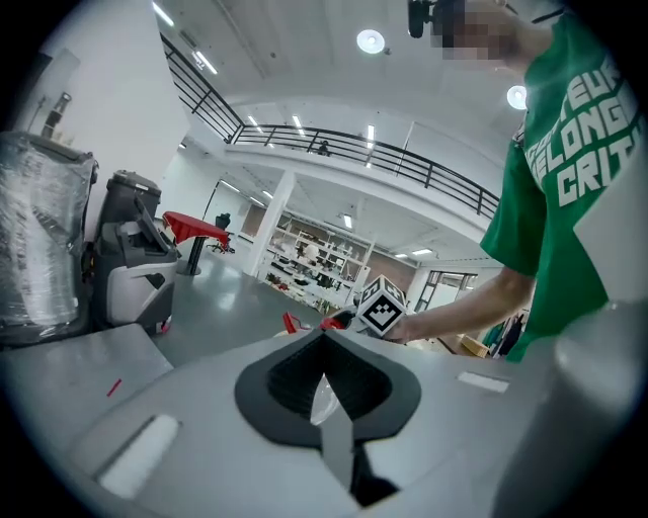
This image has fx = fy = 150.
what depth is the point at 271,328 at 171.4 centimetres.
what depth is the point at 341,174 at 271.1 centimetres.
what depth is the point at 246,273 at 306.7 centimetres.
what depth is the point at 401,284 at 697.5 centimetres.
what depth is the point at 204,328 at 115.1 centimetres.
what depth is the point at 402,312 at 24.4 centimetres.
